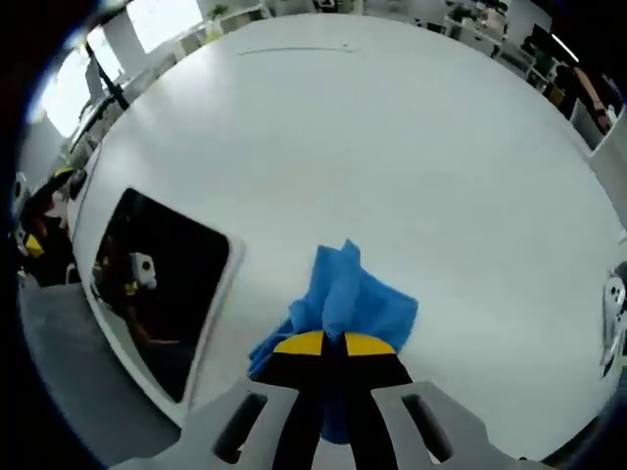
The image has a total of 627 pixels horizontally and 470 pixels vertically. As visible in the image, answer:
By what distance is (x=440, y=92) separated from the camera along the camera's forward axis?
0.596ft

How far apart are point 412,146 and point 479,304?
13.6 cm

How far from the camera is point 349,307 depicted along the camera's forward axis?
0.107 m

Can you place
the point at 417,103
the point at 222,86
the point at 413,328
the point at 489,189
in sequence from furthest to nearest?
the point at 222,86
the point at 417,103
the point at 489,189
the point at 413,328

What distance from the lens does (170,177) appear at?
0.156 m

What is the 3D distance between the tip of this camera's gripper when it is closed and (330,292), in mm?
30

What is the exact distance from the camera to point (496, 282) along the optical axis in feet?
0.370

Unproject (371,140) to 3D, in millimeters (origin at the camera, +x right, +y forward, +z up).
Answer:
(40, 154, 81)

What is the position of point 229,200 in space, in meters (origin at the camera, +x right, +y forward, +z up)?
(-0.070, 0.142, 0.029)

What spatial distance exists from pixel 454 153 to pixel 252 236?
0.184 m

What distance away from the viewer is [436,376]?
0.319 feet

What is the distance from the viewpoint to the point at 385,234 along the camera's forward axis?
0.129 m

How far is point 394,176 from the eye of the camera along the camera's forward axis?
5.58 inches

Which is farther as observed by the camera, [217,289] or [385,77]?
[385,77]

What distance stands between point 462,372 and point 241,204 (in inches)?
7.91

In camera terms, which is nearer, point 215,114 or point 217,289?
point 217,289

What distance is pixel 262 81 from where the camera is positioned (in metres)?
0.196

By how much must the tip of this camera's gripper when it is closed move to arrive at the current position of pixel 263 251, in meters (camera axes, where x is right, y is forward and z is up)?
(-0.050, 0.001, 0.047)

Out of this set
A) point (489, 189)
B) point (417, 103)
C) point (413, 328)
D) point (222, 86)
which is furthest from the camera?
point (222, 86)

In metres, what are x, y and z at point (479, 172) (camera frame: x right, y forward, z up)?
(0.144, 0.142, 0.061)

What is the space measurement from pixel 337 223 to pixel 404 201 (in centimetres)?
5.0

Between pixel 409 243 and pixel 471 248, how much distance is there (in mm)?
52

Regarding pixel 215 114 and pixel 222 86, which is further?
pixel 222 86

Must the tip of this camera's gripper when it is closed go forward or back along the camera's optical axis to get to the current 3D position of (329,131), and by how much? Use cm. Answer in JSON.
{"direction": "forward", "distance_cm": 3.1}

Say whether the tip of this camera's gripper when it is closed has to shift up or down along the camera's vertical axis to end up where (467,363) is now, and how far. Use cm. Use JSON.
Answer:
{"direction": "down", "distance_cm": 3.2}

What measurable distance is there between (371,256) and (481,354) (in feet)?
0.376

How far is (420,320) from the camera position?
0.362 feet
